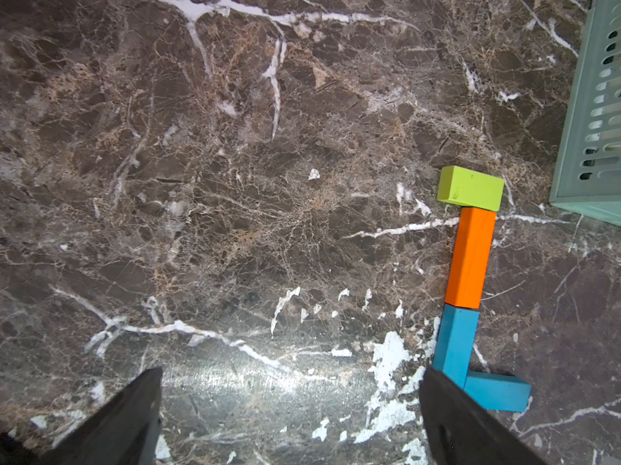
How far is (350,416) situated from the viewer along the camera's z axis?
0.845 ft

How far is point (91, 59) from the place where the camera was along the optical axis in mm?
172

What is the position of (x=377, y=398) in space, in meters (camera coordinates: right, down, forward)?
(0.064, 0.149, 0.266)

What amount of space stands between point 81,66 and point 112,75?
0.060 ft

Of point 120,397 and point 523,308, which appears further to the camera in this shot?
point 523,308

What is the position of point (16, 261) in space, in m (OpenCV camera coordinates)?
(-0.195, 0.018, 0.166)

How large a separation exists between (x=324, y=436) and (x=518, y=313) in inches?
9.60

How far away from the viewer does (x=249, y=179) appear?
0.21m

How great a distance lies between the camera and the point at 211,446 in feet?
0.71

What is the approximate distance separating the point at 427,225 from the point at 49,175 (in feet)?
1.00

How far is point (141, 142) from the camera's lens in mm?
185

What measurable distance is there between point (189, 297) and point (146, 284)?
0.104ft

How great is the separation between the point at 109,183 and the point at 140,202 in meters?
0.02

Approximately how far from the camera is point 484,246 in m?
0.27

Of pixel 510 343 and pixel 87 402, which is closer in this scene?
pixel 87 402

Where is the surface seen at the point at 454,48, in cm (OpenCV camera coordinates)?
(13.4, -16.1, 26.3)

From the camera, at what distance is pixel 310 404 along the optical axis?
0.24 m

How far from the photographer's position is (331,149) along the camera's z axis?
0.23m

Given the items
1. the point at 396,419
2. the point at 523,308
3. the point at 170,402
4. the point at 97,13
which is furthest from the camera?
the point at 523,308

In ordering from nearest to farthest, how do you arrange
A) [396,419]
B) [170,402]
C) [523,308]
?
[170,402] < [396,419] < [523,308]

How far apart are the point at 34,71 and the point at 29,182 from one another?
67 millimetres

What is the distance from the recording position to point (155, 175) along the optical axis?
0.620ft

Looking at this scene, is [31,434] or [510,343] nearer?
[31,434]
